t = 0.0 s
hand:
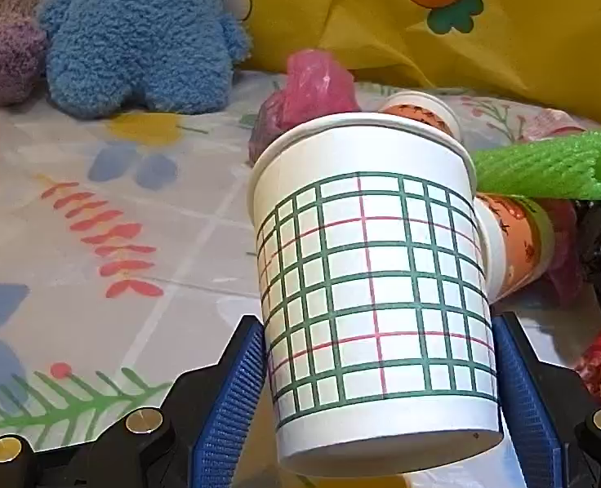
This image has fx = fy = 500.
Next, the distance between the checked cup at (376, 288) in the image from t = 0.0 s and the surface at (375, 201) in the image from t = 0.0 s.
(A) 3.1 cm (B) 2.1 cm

(B)

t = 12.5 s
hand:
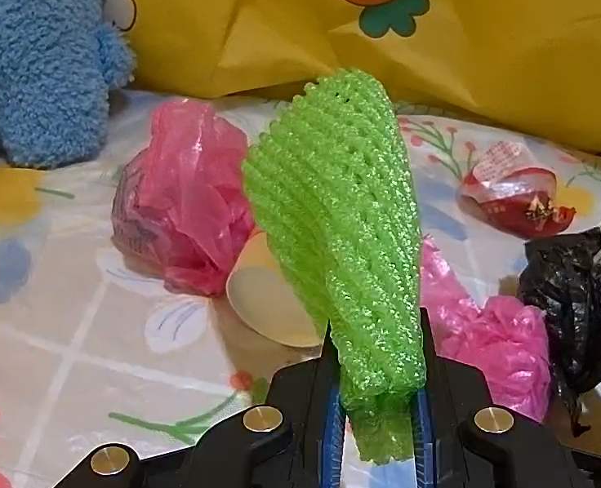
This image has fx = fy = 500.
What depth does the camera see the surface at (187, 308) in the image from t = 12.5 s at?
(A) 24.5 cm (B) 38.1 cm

(A)

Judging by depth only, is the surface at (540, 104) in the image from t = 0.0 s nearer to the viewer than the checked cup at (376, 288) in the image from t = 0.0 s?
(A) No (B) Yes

(A)

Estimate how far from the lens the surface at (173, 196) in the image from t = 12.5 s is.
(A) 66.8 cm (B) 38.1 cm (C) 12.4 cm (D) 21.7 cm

(D)

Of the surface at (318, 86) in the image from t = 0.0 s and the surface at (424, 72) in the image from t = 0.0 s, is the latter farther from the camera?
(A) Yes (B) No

(A)

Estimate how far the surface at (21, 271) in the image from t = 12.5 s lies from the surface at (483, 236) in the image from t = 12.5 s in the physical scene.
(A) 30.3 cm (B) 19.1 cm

(A)

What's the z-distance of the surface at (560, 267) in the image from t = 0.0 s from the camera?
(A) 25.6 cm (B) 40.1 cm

(A)

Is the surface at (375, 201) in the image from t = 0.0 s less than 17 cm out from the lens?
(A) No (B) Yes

(B)

